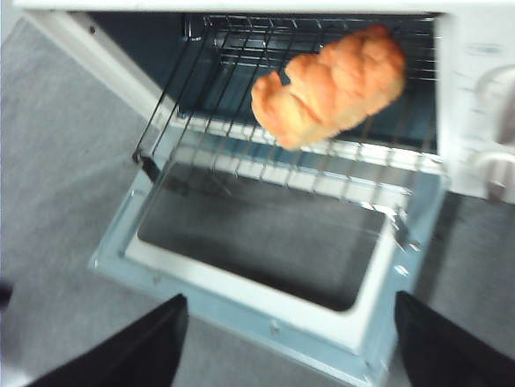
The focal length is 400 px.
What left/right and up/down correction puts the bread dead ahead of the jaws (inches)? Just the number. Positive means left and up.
[-1.4, 2.2]
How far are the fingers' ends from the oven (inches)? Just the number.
9.4
